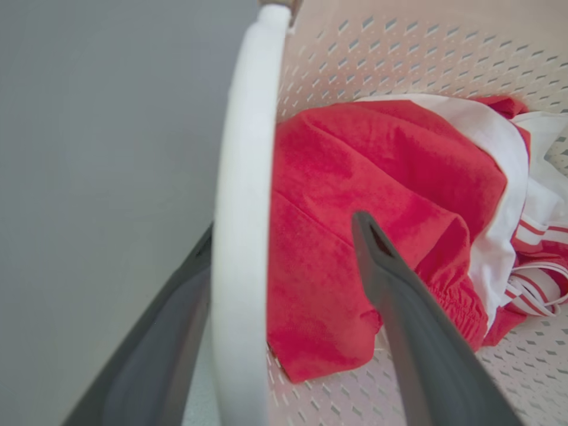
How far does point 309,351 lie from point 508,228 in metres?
0.131

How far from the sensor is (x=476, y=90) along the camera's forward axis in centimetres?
17.2

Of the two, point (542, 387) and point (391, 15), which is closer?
point (391, 15)

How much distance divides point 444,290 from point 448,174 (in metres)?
0.057

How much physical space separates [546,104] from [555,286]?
123 millimetres

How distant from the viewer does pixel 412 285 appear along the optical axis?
0.233 ft

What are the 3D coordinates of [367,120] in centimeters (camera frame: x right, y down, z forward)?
(3.9, -4.3, 13.2)

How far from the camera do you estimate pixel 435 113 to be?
147mm

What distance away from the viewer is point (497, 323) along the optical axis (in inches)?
7.55

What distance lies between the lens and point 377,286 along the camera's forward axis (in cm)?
8.0

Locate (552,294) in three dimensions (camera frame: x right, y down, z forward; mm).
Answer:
(186, 57, 194)

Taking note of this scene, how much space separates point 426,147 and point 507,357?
17.1cm

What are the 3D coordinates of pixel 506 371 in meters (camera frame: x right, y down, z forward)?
(0.146, 0.105, 0.187)

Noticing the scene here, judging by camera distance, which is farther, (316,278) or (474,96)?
(474,96)

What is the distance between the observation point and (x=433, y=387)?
0.185 ft

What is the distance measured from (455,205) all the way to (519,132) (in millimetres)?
58

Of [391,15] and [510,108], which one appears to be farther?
[510,108]

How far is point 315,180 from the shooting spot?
126mm

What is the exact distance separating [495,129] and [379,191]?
8.2 cm

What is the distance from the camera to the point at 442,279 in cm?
14.2

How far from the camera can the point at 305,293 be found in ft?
0.420
